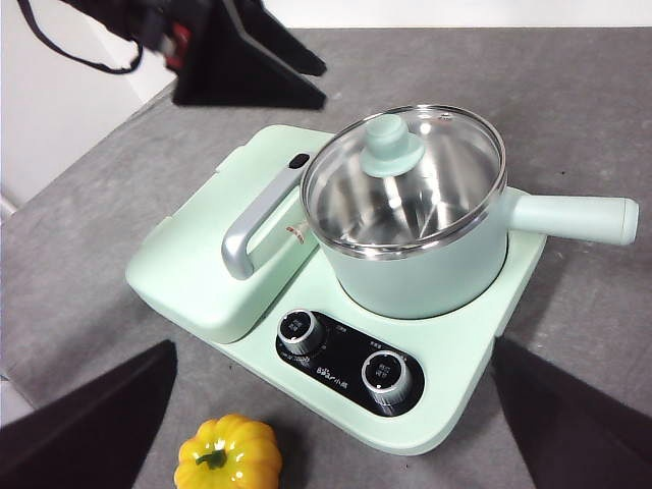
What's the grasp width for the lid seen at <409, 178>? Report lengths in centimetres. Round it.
10
